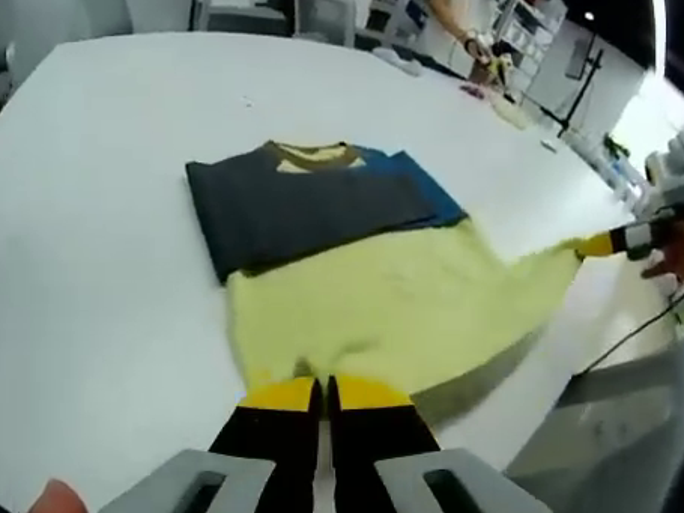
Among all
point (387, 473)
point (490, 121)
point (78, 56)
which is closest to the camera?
point (387, 473)

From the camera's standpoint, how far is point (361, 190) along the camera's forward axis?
394mm

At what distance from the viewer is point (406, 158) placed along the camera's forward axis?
47.3 centimetres

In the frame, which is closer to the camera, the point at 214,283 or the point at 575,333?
the point at 214,283

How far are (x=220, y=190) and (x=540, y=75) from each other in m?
5.55

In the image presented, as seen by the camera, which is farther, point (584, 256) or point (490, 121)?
point (490, 121)

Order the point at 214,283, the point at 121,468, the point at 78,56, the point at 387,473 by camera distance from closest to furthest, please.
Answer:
1. the point at 387,473
2. the point at 121,468
3. the point at 214,283
4. the point at 78,56

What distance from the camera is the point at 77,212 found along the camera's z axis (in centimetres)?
23.4

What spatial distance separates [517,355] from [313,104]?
0.52m

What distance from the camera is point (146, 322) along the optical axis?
0.21 m

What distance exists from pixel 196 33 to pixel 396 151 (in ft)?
2.45

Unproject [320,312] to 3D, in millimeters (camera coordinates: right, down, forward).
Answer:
(-17, 47, 266)

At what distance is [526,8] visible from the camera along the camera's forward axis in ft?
8.07

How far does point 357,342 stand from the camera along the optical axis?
254 millimetres

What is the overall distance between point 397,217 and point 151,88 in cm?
47.2

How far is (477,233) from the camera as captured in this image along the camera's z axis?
409 mm

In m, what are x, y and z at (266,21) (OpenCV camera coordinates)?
(-0.550, -1.759, 1.883)

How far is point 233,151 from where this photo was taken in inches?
14.69

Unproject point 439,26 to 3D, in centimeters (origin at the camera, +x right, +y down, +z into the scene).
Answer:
(50.1, -111.6, 121.9)

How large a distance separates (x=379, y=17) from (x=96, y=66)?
265.4 cm

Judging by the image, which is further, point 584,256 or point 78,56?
point 78,56

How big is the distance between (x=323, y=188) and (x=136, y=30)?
2.44 m

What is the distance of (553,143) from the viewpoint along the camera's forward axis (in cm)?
126.9
